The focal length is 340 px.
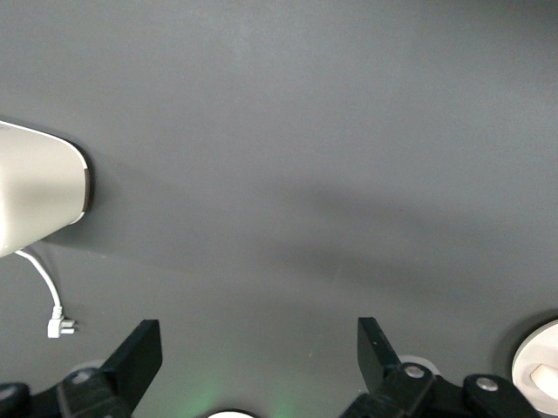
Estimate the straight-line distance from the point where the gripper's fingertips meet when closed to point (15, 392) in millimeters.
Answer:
95

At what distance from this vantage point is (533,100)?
43.7cm

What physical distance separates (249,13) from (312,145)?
0.613 feet

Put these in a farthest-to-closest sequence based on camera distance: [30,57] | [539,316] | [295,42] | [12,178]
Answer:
[539,316]
[30,57]
[295,42]
[12,178]

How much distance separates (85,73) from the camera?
18.25 inches

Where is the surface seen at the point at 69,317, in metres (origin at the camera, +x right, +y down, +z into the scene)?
(-0.384, 0.190, 0.605)

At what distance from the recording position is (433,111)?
45.0cm

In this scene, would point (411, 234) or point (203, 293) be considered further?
point (203, 293)

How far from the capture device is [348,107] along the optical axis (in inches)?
17.94

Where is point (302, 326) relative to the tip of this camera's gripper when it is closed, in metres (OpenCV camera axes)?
(0.047, 0.134, 0.415)

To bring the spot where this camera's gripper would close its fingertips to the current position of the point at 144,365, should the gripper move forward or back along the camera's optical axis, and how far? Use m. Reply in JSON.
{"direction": "back", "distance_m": 0.031}

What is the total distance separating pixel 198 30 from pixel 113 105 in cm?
16.0

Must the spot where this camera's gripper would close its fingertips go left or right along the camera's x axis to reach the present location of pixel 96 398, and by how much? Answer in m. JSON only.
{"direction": "left", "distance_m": 0.043}

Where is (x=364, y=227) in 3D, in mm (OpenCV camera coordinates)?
(126, 23, 511)

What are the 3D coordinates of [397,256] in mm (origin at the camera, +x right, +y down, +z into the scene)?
(179, 68, 524)

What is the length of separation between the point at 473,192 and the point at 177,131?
43.4cm

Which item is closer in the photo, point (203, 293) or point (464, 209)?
point (464, 209)

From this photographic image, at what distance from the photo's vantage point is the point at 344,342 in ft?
1.915

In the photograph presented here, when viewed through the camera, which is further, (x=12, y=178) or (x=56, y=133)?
(x=56, y=133)

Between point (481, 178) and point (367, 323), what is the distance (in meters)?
0.427

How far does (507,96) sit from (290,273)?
1.283 feet

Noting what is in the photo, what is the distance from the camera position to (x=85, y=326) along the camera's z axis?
610 millimetres

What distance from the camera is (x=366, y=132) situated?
1.525ft

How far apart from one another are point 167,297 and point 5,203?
286mm

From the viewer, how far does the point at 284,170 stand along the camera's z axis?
19.32 inches

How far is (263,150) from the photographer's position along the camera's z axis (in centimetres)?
48.3

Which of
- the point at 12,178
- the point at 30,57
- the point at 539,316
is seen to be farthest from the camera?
the point at 539,316
